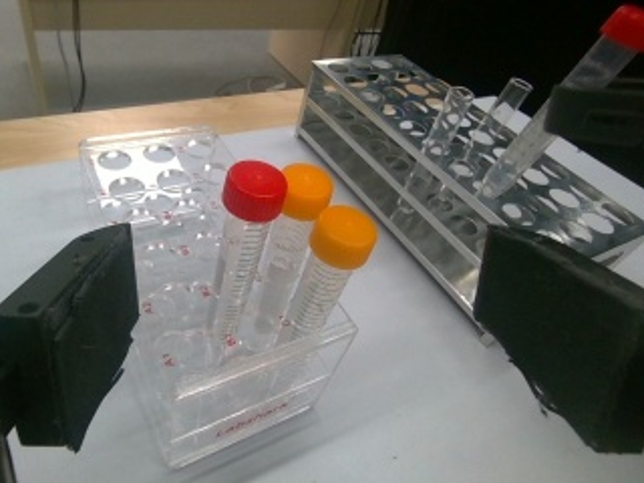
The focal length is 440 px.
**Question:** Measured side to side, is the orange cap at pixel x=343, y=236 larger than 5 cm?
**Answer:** No.

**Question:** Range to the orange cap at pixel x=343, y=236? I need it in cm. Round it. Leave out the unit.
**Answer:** 14

